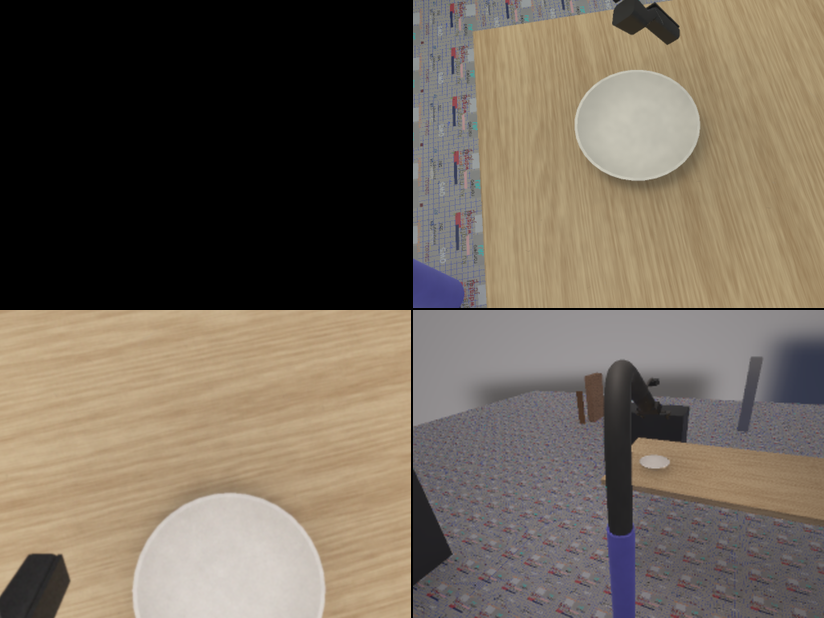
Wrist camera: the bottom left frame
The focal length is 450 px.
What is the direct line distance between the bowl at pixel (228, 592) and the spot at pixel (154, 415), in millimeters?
My estimate is 156 mm.
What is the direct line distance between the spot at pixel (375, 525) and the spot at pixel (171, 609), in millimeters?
My estimate is 181 mm.
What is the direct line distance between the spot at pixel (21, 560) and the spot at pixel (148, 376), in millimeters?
My estimate is 176 mm.
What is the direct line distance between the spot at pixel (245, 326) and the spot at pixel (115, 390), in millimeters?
My estimate is 125 mm.
